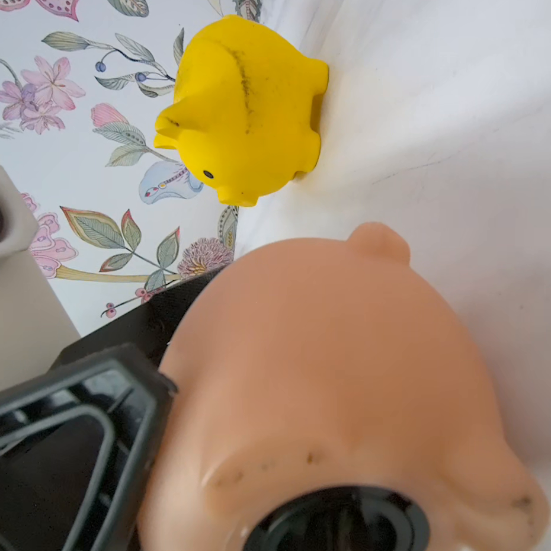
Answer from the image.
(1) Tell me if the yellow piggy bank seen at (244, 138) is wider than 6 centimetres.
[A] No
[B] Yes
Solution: B
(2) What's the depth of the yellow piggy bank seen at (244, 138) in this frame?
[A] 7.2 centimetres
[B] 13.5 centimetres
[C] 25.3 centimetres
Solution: C
